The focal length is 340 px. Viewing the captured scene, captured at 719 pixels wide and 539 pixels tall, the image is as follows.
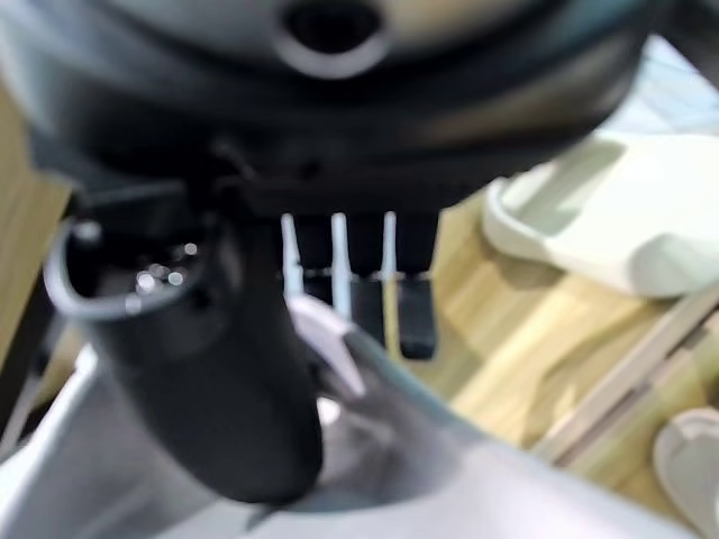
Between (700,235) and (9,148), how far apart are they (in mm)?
346

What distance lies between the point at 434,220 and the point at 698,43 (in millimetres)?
113

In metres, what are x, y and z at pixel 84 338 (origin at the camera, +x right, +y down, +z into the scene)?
(-0.041, 0.009, 0.051)

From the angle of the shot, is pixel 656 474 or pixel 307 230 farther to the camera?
pixel 656 474

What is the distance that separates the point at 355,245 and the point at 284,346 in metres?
0.09

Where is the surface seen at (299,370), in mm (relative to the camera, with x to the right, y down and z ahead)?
(-12, 19, 71)

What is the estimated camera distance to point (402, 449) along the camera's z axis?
7.4 cm

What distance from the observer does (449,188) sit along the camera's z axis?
0.200 ft

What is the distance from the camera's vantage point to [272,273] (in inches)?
2.50

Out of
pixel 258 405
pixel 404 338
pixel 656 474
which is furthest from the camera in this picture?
pixel 656 474

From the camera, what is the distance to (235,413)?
6.2cm

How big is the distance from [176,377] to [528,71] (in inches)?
2.69

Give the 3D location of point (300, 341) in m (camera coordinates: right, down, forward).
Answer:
(-0.012, 0.014, 0.074)

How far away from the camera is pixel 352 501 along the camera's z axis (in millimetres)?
75

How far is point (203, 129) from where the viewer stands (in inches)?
1.81

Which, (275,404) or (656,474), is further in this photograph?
(656,474)

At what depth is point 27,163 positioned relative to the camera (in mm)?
192

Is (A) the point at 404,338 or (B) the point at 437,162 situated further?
(A) the point at 404,338

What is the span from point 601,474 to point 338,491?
1.716 ft

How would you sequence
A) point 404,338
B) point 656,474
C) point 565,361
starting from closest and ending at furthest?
point 404,338 < point 565,361 < point 656,474

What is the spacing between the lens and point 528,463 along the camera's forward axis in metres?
0.06

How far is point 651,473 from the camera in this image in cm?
41.1
